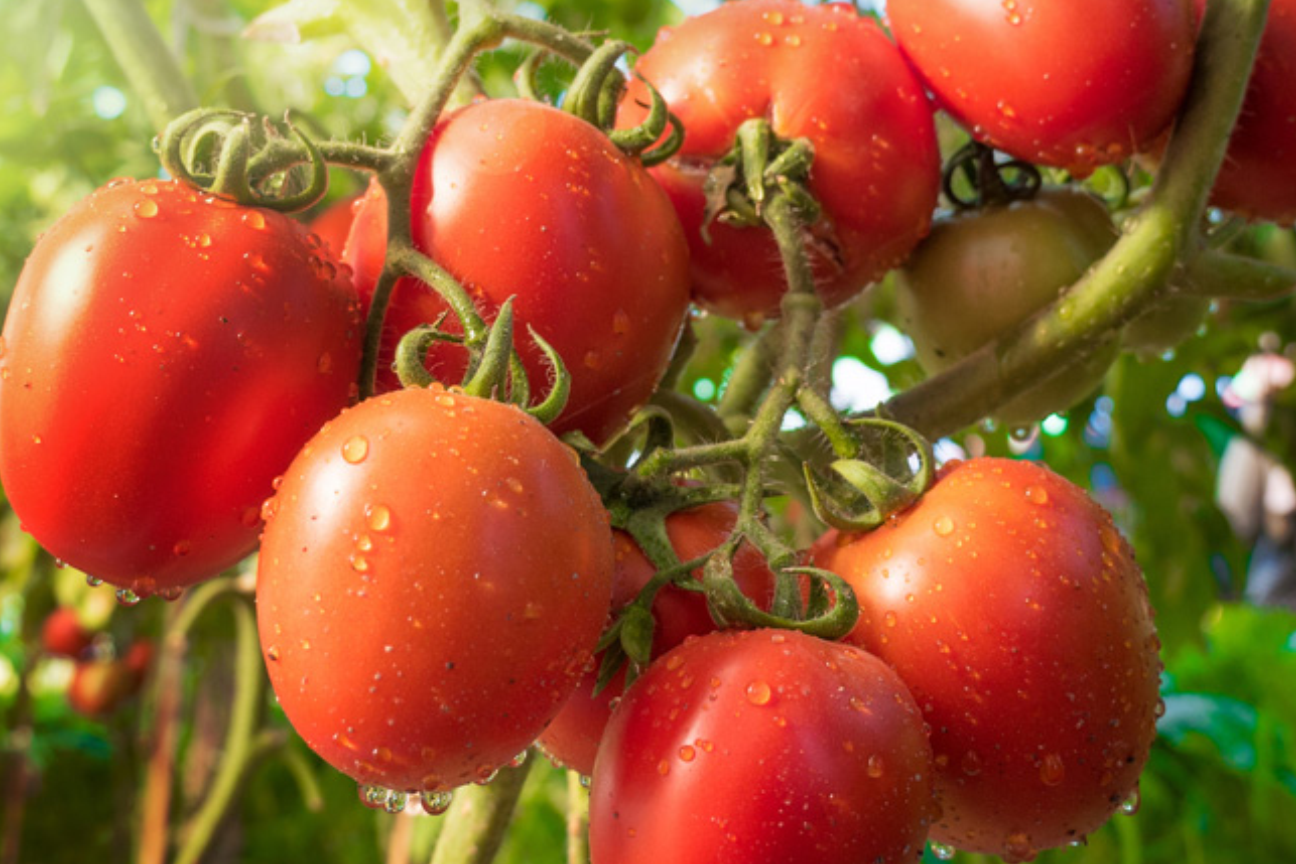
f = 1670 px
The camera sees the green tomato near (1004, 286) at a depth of 35.0 cm.
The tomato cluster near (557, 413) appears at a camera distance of 27.1 cm.
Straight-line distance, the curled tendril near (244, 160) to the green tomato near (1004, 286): 16.5 cm.
